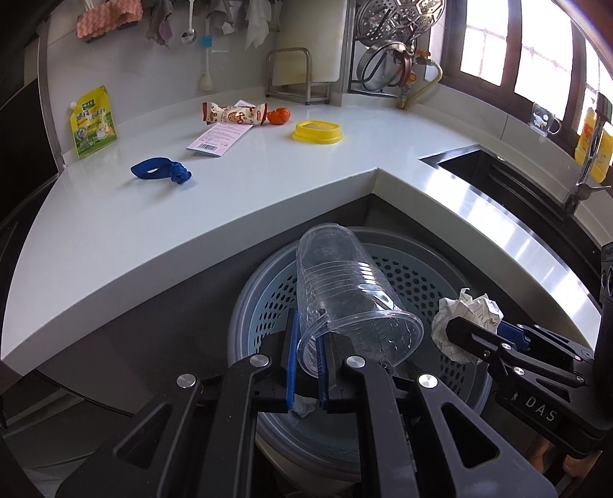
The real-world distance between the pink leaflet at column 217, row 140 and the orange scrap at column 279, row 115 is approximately 5 inches.
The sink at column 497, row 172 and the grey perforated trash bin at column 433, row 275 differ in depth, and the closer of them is the grey perforated trash bin.
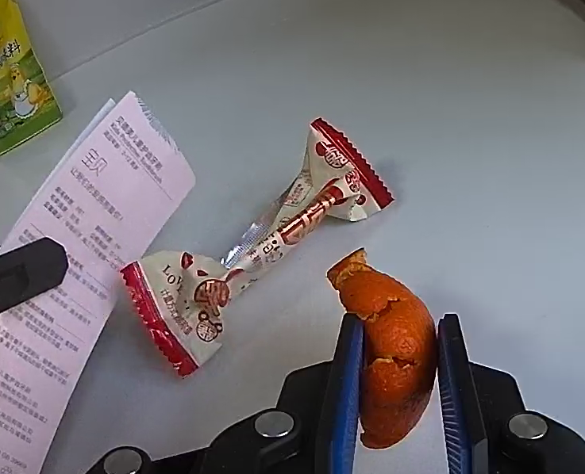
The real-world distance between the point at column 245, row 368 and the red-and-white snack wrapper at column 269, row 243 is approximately 2 inches.
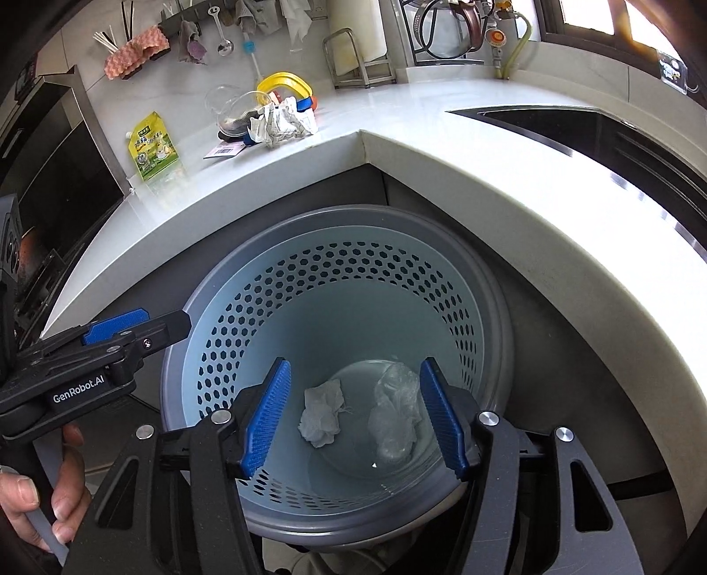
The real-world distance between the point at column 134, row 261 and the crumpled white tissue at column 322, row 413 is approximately 12 inches.
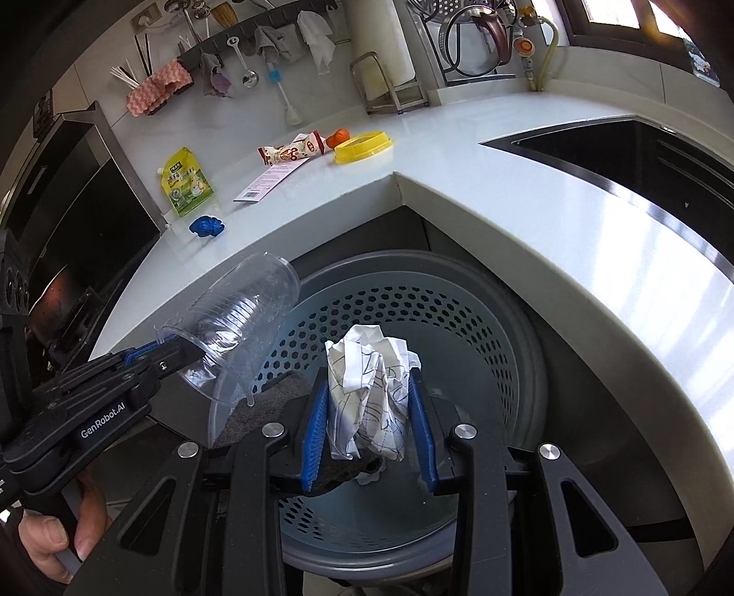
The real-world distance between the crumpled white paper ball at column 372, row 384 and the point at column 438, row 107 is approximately 24 inches.
